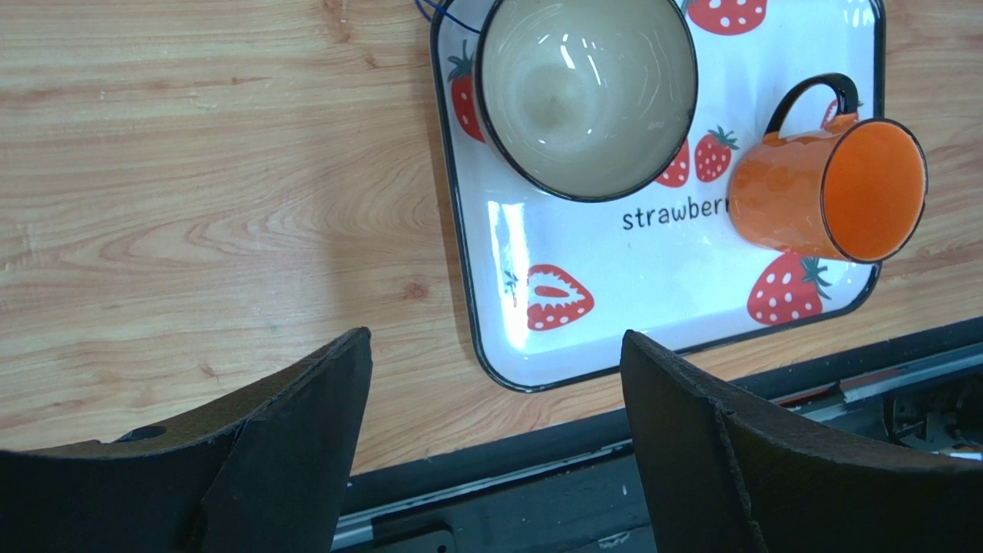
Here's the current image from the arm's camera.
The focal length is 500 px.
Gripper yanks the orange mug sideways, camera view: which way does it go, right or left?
Left

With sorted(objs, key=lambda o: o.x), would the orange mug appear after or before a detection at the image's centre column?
After

